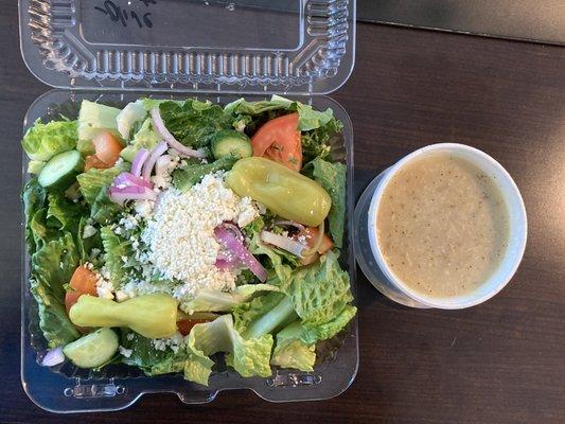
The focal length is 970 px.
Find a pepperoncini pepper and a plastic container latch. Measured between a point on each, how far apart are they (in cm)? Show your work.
Pepperoncini pepper: at (128, 314), depth ≈ 59.5 cm
Plastic container latch: at (94, 389), depth ≈ 64.5 cm
Difference in the image plane ≈ 6.3 cm
Depth difference = 64.5 − 59.5 = 5.0 cm
Distance = √(difference in the image plane² + depth difference²) = √(6.3² + 5.0²) = 8.0 cm
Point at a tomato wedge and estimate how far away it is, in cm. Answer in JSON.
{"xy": [280, 141], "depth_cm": 63.6}
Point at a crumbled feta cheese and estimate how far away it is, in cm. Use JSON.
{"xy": [194, 234], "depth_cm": 60.6}
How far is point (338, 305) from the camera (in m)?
0.63
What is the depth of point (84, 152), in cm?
62.9
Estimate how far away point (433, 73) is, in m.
0.70
